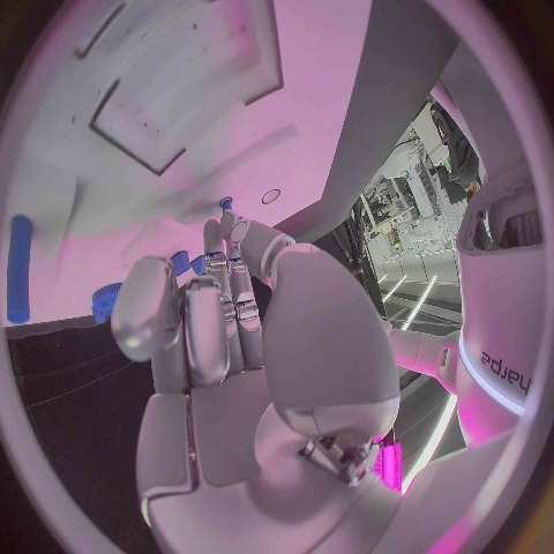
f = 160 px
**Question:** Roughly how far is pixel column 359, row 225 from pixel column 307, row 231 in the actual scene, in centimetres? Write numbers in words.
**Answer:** Thirty-one centimetres

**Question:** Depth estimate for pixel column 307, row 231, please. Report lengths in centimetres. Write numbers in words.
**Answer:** Forty-three centimetres

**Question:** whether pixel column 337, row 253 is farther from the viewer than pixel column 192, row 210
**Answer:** Yep

